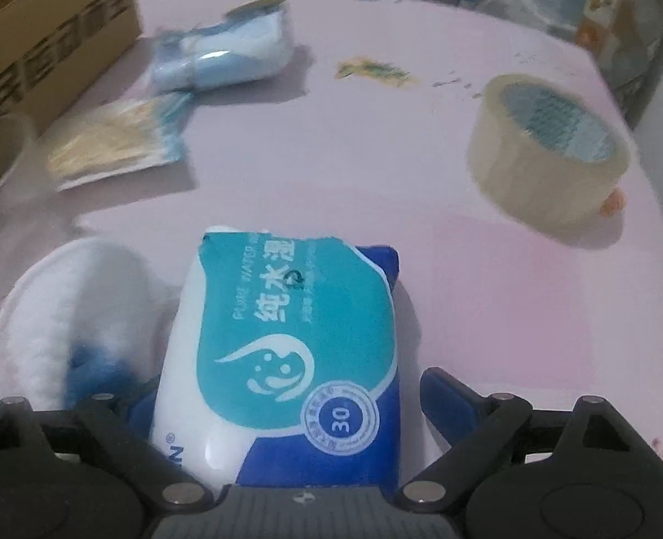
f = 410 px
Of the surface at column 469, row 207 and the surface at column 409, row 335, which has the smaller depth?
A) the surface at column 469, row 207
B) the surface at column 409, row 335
B) the surface at column 409, row 335
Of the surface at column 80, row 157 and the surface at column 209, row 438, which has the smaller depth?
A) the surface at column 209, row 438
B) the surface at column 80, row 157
A) the surface at column 209, row 438
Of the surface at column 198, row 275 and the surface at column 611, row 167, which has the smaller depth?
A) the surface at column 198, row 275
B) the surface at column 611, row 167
A) the surface at column 198, row 275
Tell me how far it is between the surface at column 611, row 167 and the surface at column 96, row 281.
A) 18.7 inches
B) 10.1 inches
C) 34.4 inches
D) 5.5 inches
B) 10.1 inches
